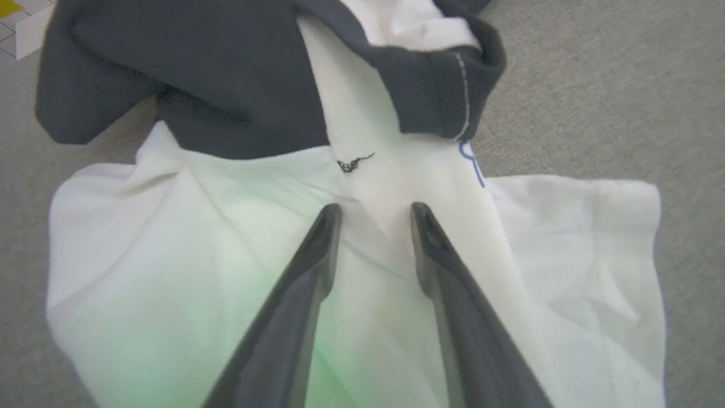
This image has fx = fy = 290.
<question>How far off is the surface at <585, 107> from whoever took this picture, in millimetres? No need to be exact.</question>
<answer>roughly 119 millimeters</answer>
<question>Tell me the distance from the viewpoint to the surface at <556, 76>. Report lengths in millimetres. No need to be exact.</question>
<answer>roughly 123 millimeters</answer>
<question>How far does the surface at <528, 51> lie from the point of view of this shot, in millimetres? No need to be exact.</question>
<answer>roughly 126 millimeters</answer>
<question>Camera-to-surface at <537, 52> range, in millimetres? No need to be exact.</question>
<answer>roughly 126 millimeters</answer>
